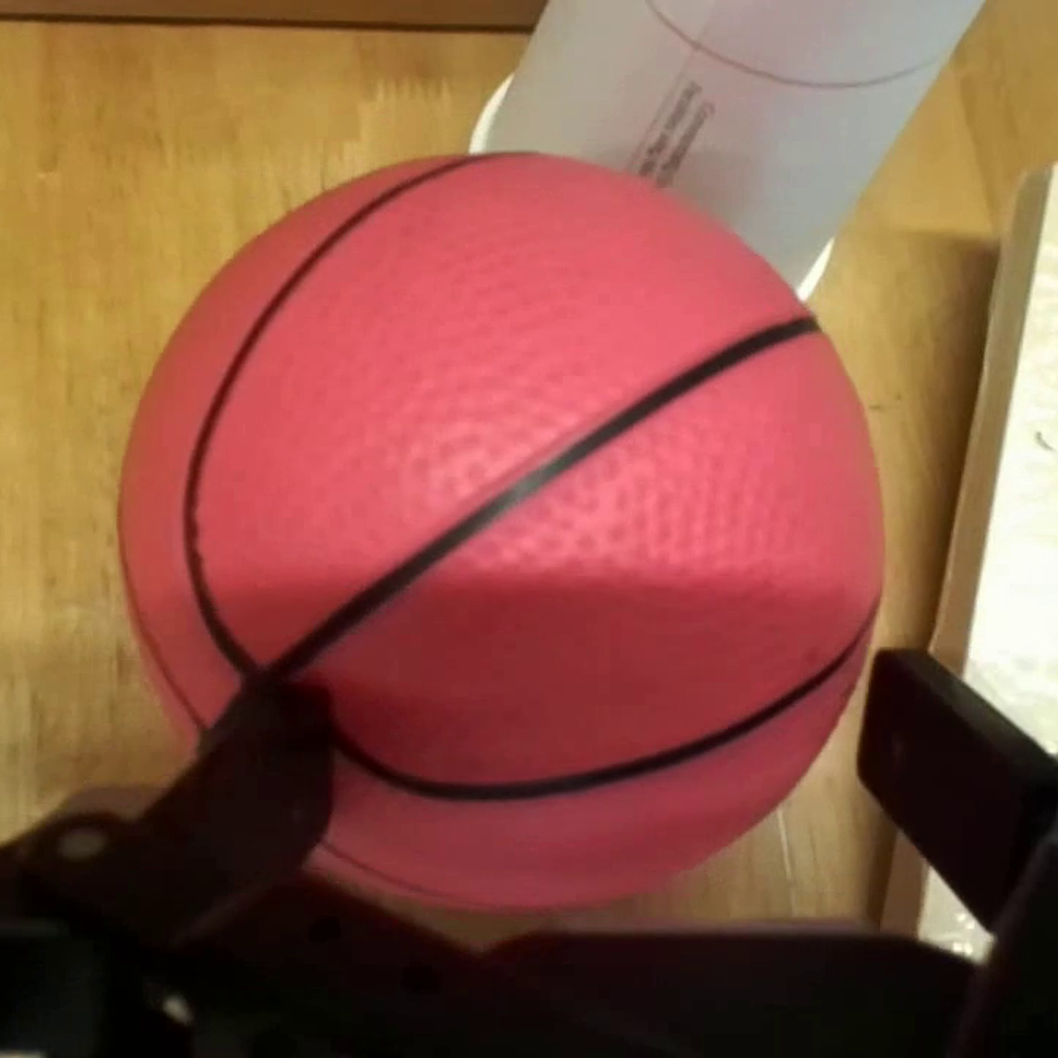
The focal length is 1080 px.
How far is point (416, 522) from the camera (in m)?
0.132
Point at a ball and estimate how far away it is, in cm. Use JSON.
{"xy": [501, 475], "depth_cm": 13.1}
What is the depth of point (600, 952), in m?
0.092
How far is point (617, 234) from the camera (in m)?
0.142
